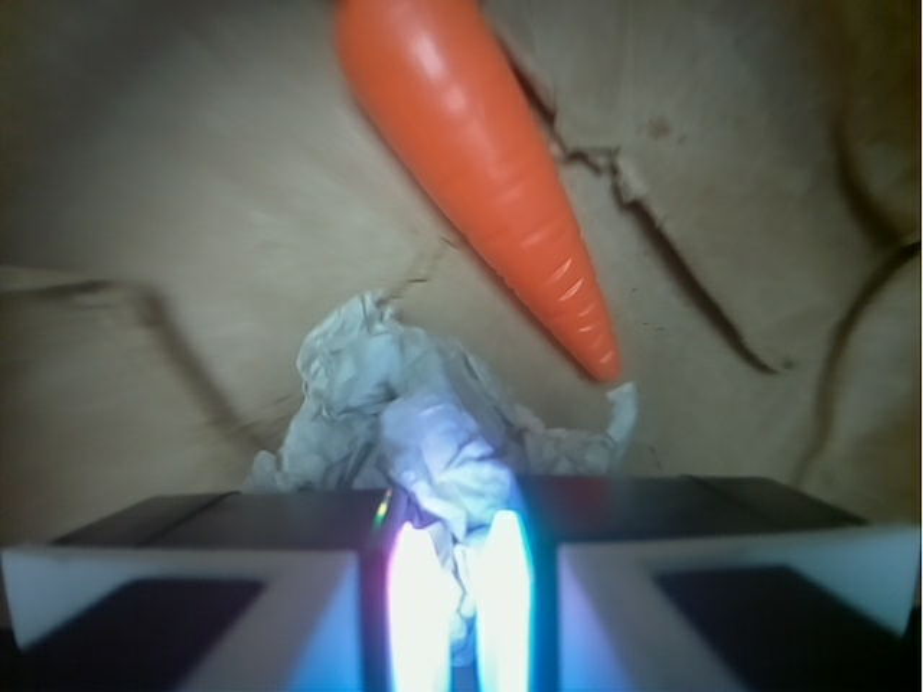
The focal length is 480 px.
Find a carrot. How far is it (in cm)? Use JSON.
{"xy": [427, 71], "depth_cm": 8.4}
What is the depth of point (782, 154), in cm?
11.9
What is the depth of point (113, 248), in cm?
10.0
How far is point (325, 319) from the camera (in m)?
0.105
